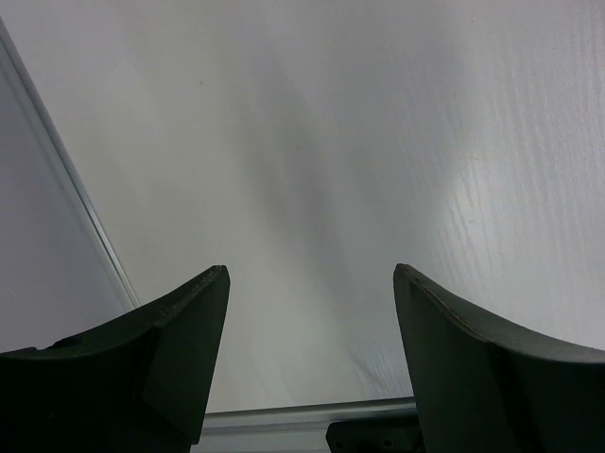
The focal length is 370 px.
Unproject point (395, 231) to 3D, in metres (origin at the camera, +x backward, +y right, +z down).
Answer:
(-0.237, 0.057, 0.003)

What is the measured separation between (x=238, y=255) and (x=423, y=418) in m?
0.190

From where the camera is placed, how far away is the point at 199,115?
249 mm

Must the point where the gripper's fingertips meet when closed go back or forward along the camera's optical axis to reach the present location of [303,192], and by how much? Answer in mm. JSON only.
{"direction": "forward", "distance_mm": 97}

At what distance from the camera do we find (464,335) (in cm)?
8.0

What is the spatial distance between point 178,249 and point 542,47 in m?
0.268

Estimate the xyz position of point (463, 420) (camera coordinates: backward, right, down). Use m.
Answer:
(-0.081, 0.035, 0.043)

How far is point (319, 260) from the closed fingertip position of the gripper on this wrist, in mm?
110

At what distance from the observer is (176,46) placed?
0.238m

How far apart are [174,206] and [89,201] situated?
86 millimetres

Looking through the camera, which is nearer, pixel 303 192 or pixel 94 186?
pixel 303 192

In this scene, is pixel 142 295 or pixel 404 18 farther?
pixel 142 295

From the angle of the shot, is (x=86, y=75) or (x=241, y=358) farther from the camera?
(x=241, y=358)

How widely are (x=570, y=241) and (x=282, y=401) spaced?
0.244 metres

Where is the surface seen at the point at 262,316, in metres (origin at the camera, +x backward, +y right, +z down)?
(-0.288, -0.035, 0.070)

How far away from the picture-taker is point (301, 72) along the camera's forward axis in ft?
0.727

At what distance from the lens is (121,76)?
10.07 inches

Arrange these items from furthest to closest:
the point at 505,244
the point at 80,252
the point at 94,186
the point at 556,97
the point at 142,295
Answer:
1. the point at 80,252
2. the point at 142,295
3. the point at 94,186
4. the point at 505,244
5. the point at 556,97

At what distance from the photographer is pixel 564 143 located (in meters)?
0.196

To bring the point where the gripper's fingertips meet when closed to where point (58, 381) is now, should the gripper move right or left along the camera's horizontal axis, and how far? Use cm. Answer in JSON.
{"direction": "left", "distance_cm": 3.6}

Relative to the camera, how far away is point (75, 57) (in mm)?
261

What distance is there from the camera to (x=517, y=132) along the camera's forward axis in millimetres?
200

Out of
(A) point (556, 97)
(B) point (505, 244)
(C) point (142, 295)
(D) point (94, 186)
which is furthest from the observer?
(C) point (142, 295)

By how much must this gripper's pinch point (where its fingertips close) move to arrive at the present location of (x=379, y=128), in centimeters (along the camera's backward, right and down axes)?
(-7.1, 4.2, -7.8)

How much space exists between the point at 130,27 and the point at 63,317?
25.5cm

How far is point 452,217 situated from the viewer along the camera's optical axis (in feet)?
0.736

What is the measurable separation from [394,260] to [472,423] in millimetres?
170
